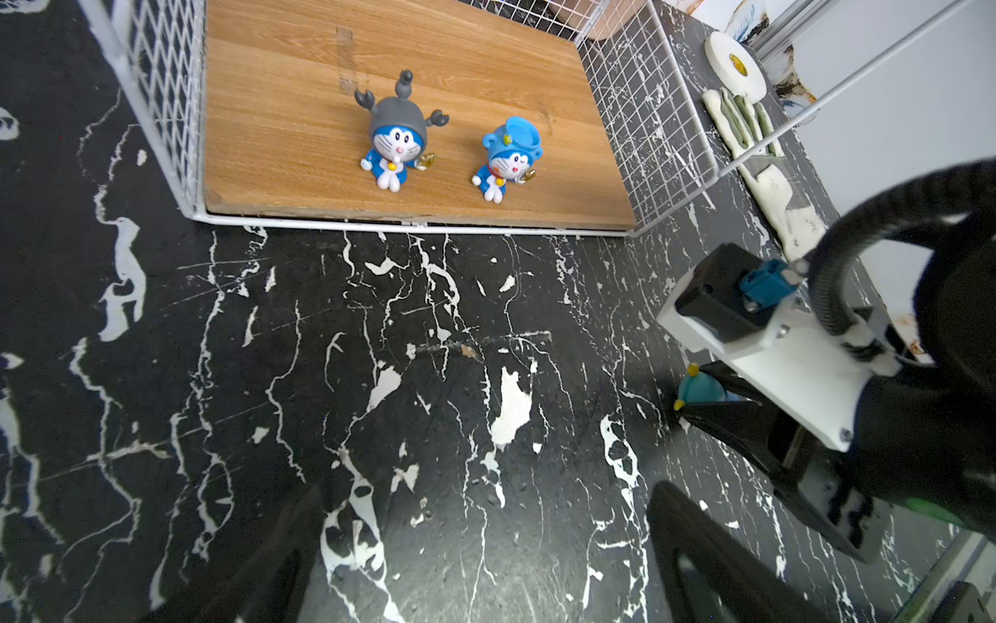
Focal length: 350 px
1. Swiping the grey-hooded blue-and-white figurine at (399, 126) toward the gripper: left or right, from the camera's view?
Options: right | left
right
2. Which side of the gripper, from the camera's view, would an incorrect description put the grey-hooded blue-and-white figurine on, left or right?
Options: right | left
right
